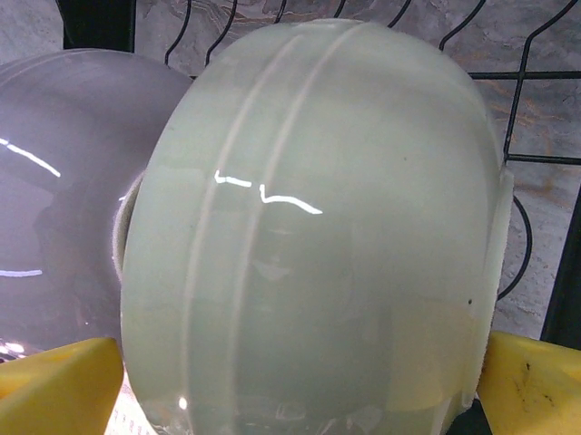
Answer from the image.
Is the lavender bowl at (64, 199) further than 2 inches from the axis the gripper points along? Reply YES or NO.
YES

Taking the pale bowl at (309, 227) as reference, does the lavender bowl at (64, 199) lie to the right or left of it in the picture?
Left

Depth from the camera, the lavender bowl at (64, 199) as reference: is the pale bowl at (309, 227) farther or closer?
Closer

